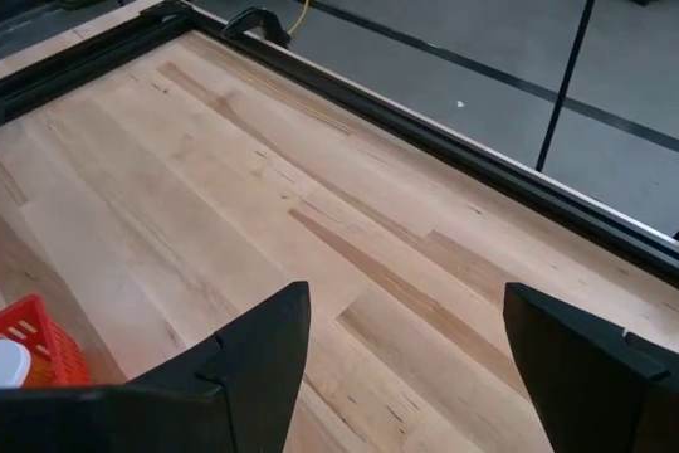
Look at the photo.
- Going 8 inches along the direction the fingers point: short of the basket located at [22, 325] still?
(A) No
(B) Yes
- A
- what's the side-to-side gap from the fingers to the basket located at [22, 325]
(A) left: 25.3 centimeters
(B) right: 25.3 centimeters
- A
